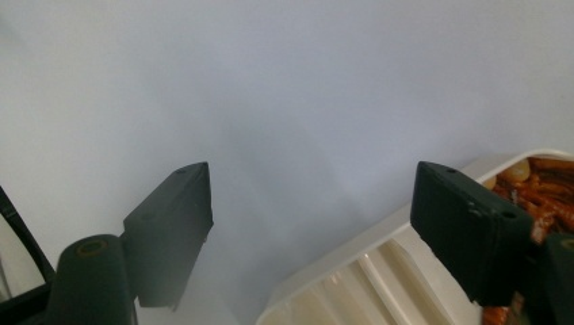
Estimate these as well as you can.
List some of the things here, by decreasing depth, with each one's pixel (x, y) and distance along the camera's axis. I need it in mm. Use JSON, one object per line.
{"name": "white plastic tray", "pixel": [385, 274], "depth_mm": 225}
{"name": "reddish-brown food", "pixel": [543, 187], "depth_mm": 182}

